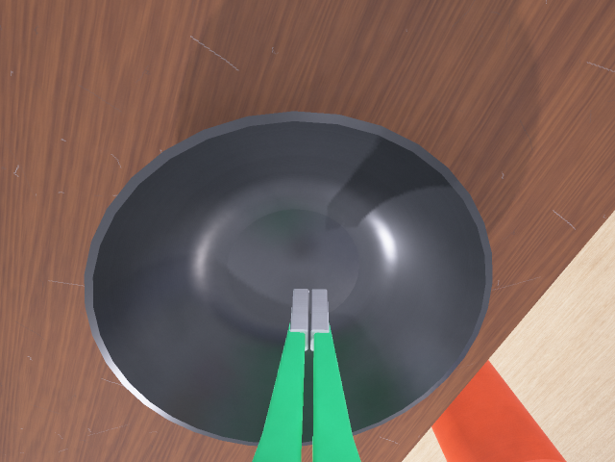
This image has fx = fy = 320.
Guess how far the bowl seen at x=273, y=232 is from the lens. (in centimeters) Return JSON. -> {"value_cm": 16.2}
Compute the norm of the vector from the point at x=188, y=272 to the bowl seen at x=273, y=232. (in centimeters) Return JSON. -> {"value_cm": 4.7}
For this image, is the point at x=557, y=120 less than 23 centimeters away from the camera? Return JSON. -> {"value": true}
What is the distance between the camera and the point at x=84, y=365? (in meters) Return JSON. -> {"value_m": 0.192}
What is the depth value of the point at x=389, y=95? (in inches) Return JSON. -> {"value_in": 5.7}
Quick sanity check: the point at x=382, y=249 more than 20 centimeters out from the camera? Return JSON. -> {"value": false}
